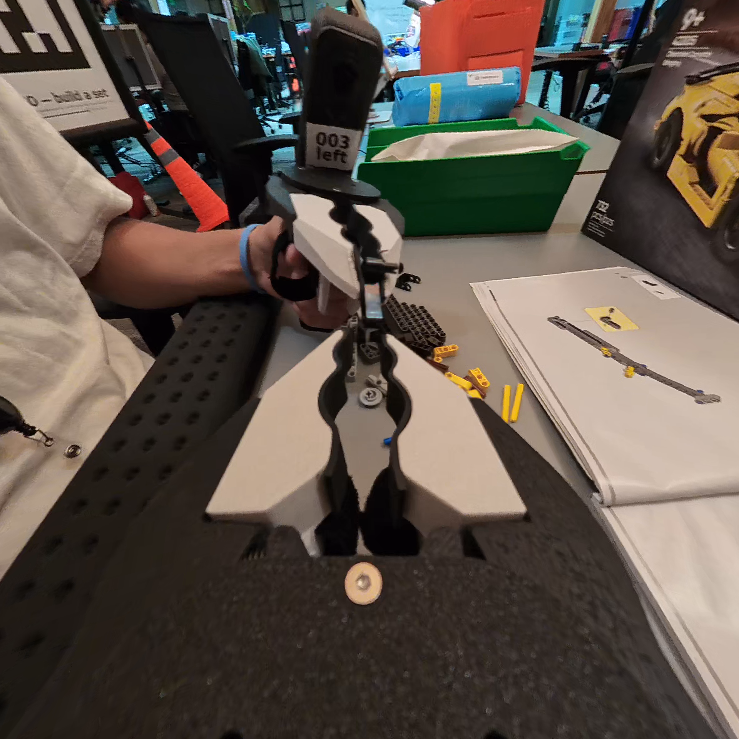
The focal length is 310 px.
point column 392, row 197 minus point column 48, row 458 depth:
19.8 centimetres
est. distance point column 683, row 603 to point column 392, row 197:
45.8 centimetres
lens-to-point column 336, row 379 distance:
10.4 centimetres
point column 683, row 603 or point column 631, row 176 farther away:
point column 631, row 176
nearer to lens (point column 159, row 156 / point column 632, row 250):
point column 632, row 250
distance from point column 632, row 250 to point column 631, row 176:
8.3 centimetres
